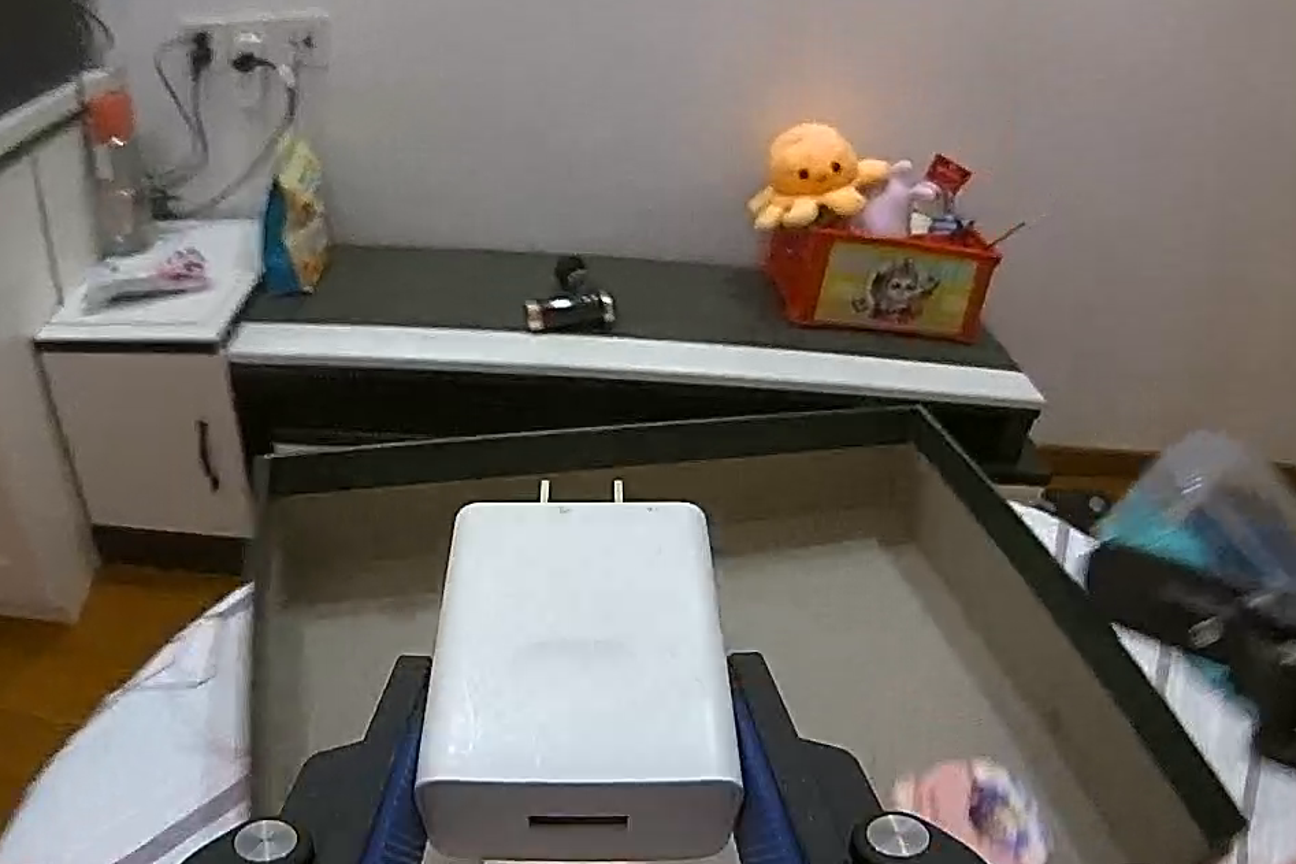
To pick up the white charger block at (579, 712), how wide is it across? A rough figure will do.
about 36 millimetres

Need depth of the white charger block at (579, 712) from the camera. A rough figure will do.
about 95 millimetres

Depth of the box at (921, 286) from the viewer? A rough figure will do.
about 1185 millimetres

